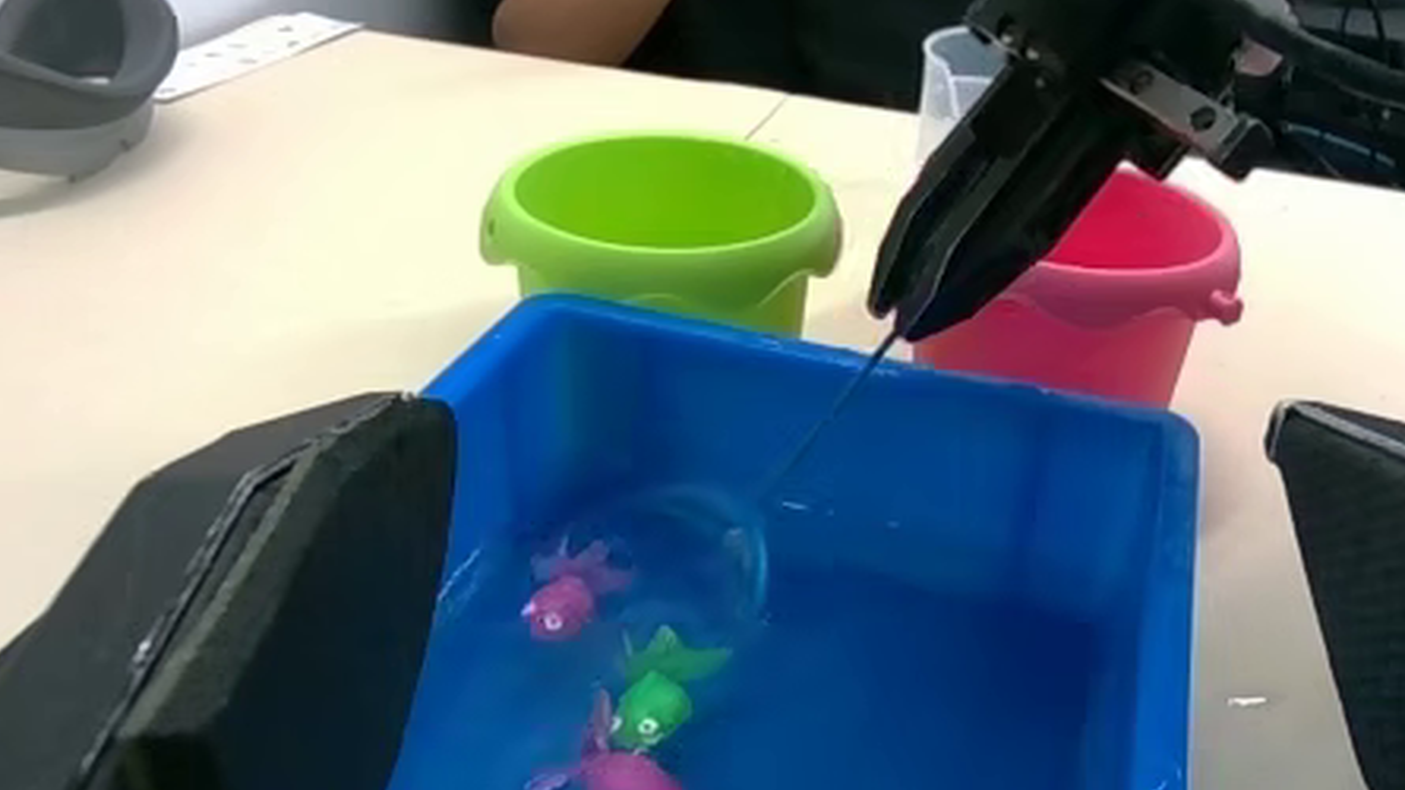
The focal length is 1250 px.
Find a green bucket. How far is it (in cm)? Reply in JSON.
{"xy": [661, 222], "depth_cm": 47.4}
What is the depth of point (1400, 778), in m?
0.079
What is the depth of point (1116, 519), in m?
0.321
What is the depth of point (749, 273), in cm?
37.6
